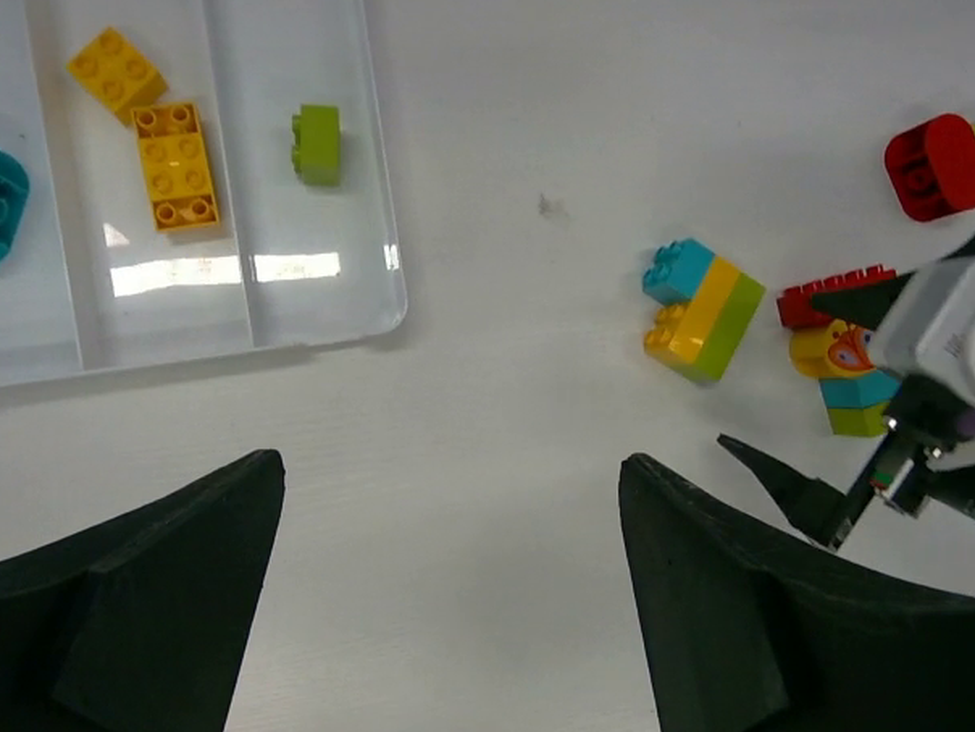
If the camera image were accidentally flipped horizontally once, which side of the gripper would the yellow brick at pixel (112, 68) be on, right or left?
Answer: right
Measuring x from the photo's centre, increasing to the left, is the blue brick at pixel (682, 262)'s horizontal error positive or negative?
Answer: negative
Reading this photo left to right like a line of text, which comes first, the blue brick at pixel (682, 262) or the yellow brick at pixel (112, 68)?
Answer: the yellow brick
